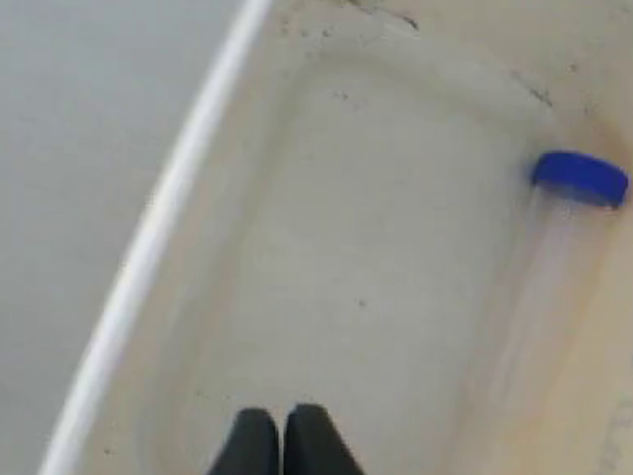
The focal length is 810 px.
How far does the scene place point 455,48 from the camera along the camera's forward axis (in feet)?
1.093

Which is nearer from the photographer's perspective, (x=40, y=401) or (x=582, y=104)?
(x=40, y=401)

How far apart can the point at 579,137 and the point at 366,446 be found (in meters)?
0.155

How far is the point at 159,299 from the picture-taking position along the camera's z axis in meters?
0.303

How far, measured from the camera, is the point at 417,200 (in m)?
0.330

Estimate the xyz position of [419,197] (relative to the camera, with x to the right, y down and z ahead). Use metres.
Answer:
(0.042, -0.016, 0.331)

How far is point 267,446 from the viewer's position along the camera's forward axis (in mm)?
102

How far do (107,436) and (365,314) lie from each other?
0.358 ft

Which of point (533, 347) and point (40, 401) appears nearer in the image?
point (40, 401)

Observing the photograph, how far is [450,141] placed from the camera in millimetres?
335

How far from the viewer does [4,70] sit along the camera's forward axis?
0.970 feet

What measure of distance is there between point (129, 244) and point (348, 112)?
0.101m

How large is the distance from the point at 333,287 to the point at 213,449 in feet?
0.255

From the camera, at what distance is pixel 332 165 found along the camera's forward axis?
323 mm

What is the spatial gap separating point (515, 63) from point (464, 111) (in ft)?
0.090

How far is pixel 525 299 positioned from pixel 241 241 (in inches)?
4.71

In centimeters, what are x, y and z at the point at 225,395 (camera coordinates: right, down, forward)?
(-3.5, 6.1, 31.1)

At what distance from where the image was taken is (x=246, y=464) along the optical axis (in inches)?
3.80

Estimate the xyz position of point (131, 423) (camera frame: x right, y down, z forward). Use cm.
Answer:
(-7.0, 7.0, 30.2)

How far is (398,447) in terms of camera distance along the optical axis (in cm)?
32.6
